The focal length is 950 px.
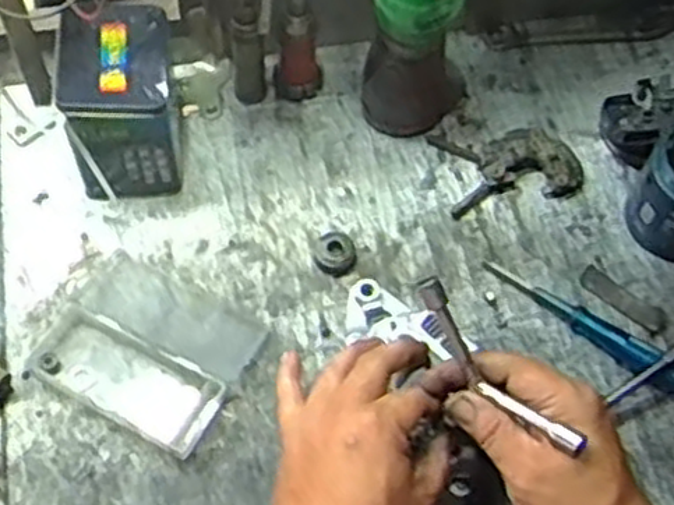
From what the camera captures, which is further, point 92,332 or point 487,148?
point 487,148

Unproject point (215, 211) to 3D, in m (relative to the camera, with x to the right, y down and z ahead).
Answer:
(-0.117, -0.040, 0.912)

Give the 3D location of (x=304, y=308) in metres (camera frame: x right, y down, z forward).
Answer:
(-0.029, 0.051, 0.858)

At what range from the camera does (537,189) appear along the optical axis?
0.928 m

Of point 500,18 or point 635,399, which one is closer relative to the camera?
point 635,399

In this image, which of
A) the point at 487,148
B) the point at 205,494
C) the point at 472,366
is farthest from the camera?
the point at 487,148

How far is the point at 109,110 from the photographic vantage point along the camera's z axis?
0.800 metres

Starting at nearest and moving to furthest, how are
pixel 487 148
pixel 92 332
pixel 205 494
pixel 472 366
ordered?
1. pixel 472 366
2. pixel 205 494
3. pixel 92 332
4. pixel 487 148

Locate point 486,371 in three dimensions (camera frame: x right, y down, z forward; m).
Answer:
(0.089, 0.071, 0.566)

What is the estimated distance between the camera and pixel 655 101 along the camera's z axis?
0.927 metres

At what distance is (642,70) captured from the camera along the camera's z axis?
1.043m

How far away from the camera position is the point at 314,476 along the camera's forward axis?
21.88 inches

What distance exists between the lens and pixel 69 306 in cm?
83.8

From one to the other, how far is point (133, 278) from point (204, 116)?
0.202 metres

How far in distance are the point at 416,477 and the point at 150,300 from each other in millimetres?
370

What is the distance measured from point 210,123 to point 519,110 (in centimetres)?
32.1

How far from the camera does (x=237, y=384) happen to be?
0.811 metres

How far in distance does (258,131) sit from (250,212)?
0.320ft

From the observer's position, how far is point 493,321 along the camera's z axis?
0.855 meters

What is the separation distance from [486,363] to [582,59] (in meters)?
0.570

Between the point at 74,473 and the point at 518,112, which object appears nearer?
the point at 74,473

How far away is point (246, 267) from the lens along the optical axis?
2.896 feet

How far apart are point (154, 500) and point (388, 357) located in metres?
0.275
